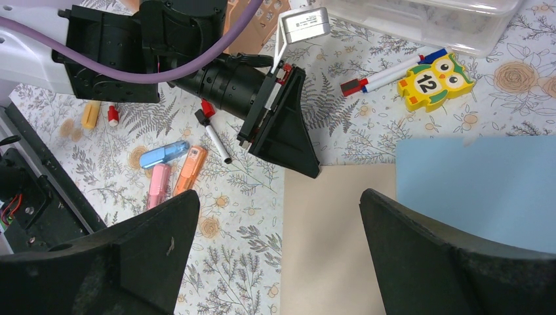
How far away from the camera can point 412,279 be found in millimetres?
92

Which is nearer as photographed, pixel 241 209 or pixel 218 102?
pixel 218 102

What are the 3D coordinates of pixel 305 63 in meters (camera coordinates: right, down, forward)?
(0.036, -0.140, 0.409)

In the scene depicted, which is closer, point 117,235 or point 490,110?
point 117,235

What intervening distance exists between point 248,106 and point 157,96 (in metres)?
0.09

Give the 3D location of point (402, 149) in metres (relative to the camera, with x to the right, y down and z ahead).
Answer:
(0.141, -0.013, 0.327)

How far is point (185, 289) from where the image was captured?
0.37 m

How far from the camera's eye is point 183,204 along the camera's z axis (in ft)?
0.41

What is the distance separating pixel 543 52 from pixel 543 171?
0.14 metres

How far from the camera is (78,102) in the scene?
56.7 centimetres

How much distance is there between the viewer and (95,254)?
0.224 ft

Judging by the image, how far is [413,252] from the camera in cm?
9.1

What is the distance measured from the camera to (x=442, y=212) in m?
0.29

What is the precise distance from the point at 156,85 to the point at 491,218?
1.170 feet

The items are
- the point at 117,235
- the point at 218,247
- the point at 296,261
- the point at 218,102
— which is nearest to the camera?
the point at 117,235

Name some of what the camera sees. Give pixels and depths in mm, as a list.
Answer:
- little owl [436,81]: 321 mm

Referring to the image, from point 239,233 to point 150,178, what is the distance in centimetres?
18.3

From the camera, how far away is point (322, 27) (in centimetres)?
26.6
